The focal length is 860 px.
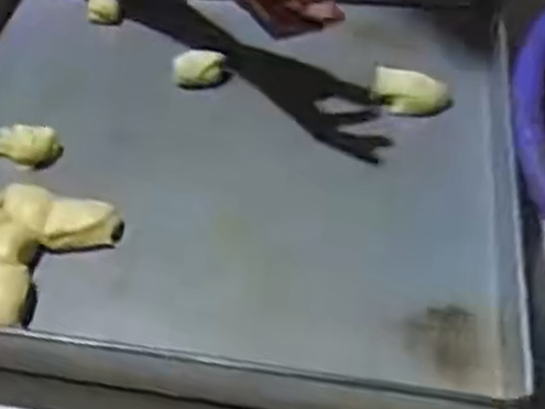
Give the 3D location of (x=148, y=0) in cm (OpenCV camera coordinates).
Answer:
(-12.1, -19.9, 82.7)

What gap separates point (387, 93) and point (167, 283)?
0.830 feet

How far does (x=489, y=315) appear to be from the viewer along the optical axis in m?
0.56

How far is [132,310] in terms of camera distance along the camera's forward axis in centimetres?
58.8

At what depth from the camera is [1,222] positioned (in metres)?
0.60

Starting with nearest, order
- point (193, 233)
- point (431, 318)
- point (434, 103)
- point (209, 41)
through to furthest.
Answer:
1. point (431, 318)
2. point (193, 233)
3. point (434, 103)
4. point (209, 41)

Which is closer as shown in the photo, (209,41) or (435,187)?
(435,187)

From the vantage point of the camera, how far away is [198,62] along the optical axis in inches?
28.69

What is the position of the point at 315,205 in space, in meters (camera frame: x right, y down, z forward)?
(0.031, 0.001, 0.646)

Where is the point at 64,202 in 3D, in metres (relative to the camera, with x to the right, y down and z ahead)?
(-0.150, -0.001, 0.612)

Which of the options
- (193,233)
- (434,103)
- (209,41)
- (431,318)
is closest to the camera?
(431,318)

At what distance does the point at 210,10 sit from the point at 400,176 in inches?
11.07

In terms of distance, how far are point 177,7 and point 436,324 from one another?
1.384 ft

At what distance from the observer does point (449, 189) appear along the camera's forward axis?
0.64 meters

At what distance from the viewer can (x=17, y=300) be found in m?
0.57

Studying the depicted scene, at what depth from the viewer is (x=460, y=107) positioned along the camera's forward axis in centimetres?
69.2

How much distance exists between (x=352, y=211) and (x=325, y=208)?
2.0 cm

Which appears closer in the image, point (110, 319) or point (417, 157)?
point (110, 319)

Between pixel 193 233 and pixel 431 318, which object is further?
pixel 193 233

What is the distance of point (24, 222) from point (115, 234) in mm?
65

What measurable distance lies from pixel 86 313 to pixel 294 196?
17.8cm

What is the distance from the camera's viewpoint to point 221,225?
63.4 cm

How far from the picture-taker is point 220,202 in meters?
0.65
